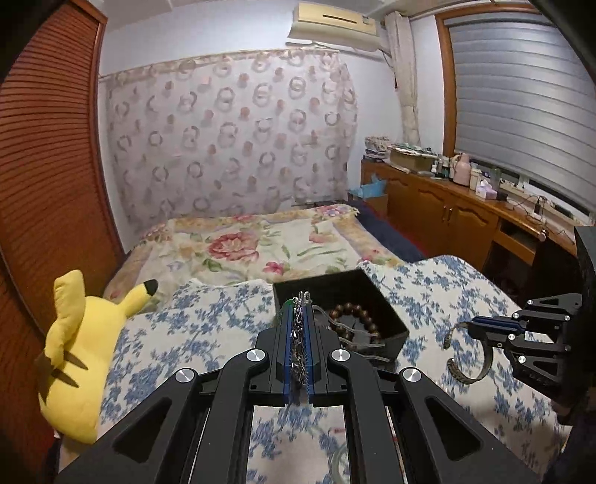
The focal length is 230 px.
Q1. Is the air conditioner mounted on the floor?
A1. No, it's high on the wall.

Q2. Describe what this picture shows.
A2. Black robot grippers reach over a bed with flowered covers, where one is at an open box of jewellery and the other holds a band-like item, in a bedroom with a plush toy, wooden cabinets and a covered window.

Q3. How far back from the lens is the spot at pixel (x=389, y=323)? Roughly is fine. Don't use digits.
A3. two hundred forty-seven millimetres

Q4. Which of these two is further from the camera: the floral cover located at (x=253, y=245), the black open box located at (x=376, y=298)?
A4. the floral cover

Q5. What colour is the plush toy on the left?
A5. The plush toy is mostly yellow.

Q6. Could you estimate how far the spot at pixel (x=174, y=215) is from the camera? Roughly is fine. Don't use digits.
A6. one thousand eight hundred sixty-five millimetres

